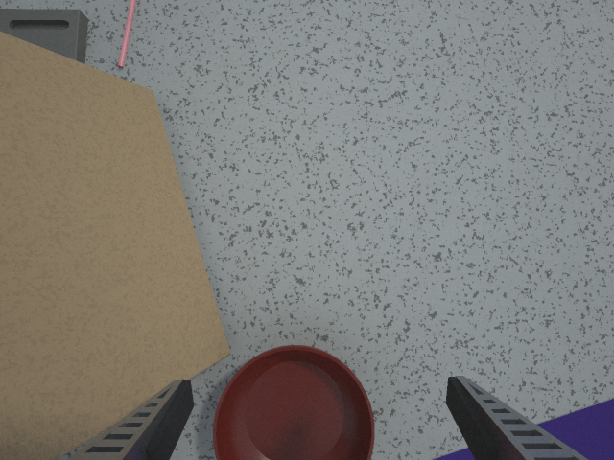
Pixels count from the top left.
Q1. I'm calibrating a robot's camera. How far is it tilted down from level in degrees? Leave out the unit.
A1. 84

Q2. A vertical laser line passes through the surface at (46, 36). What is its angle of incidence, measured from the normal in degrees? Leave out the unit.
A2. 0

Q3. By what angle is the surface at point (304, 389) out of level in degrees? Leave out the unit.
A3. 0

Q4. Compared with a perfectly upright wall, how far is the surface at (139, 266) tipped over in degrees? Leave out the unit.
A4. 29

